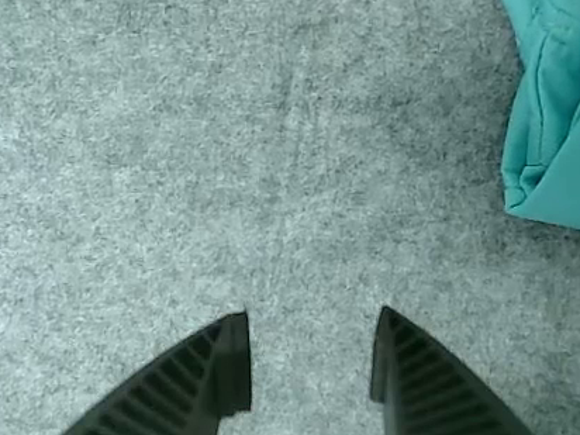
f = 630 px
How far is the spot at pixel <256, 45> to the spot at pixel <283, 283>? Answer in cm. 9.1 centimetres
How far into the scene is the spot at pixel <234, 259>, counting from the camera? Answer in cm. 24.6 centimetres
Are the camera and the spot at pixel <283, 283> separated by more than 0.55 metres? no
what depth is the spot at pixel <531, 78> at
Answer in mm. 210 millimetres
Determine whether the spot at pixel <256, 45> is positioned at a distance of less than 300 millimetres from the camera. yes
